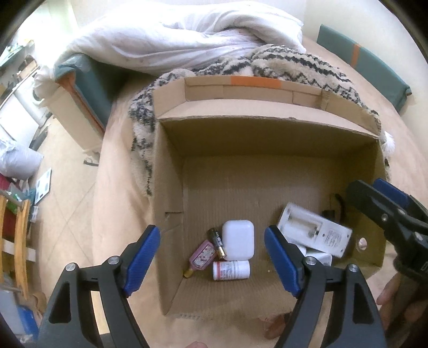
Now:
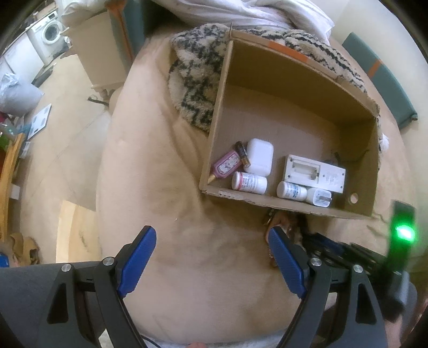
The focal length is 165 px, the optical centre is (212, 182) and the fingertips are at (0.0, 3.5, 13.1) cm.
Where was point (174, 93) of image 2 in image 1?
[138, 179]
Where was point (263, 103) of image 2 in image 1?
[235, 170]
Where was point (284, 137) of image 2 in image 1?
[267, 204]
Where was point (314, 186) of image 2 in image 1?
[312, 247]
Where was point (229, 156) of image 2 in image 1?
[202, 248]
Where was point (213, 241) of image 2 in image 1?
[203, 327]
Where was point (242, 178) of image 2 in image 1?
[220, 271]
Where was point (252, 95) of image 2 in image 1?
[220, 164]
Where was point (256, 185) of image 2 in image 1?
[237, 274]
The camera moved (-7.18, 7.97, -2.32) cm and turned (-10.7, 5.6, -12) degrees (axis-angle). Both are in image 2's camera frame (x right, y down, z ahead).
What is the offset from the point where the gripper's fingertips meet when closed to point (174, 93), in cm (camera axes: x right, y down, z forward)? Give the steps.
Same point in image 1: (138, 179)
Lens distortion: large, but it mostly cancels out here
Without the rotation = (138, 179) rotated by (10.7, -5.6, 12) degrees = (121, 128)
Disparity in x = 121 - 174 = -53 px
Pixels from centre = 121 - 212 = -91 px
Depth = (focal length · move right - pixels from centre · move ahead) / disparity = (165 · (-7.18) - (-91) · (-2.32)) / (-53) = (-1184.7 - 211.12) / (-53) = -1395.82 / (-53) = 26.3 cm
Right of the camera ≈ -6.8 cm
Down from the camera ≈ -16.0 cm
Offset = (right, down, depth) - fingertips = (-6.8, -16.0, 26.3) - (0.0, 3.5, 13.1) = (-6.8, -19.5, 13.2) cm
Between the fingers? no
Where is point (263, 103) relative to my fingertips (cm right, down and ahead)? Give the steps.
Same point in image 1: (235, 170)
Lens distortion: too large to triangulate
Estimated depth ≈ 25.3 cm
Right of the camera ≈ 8.9 cm
Down from the camera ≈ -13.5 cm
Offset = (right, down, depth) - fingertips = (8.9, -13.5, 25.3) - (0.0, 3.5, 13.1) = (8.9, -17.0, 12.2) cm
Between the fingers? no
